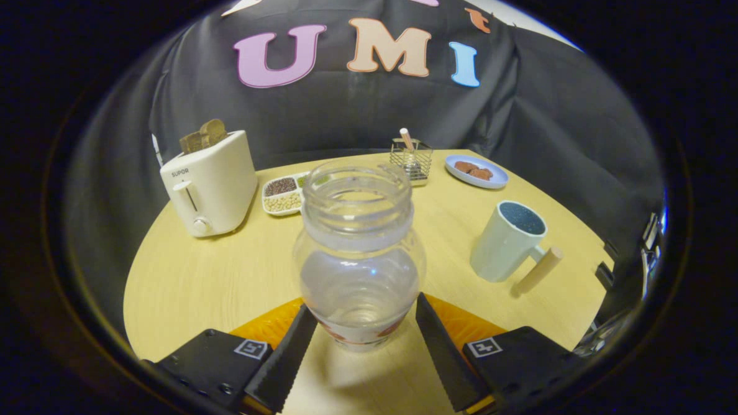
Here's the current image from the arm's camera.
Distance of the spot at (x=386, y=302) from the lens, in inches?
3.2
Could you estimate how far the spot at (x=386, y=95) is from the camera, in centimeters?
65.2
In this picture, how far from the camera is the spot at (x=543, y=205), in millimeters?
435
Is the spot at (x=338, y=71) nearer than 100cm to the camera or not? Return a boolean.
true
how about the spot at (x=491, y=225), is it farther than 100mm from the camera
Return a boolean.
true
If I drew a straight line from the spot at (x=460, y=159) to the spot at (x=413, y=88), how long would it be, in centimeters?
38.5
